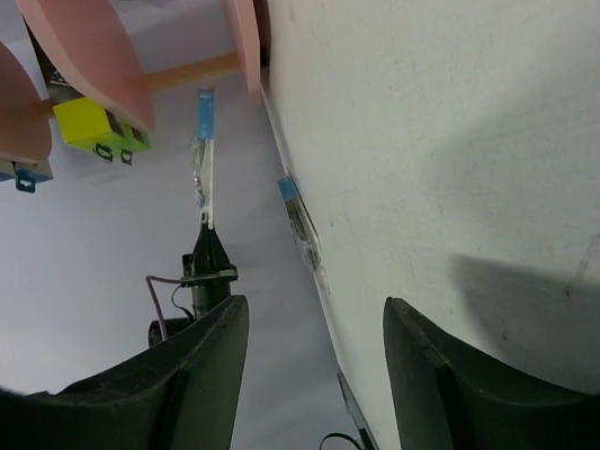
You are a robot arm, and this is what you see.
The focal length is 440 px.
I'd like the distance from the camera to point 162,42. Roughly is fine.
77 centimetres
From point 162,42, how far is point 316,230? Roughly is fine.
47 centimetres
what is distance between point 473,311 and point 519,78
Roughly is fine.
8 centimetres
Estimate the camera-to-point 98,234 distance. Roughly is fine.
81 centimetres
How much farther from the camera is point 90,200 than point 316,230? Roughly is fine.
28 centimetres
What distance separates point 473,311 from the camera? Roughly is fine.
13 centimetres
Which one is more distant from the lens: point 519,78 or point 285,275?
point 285,275
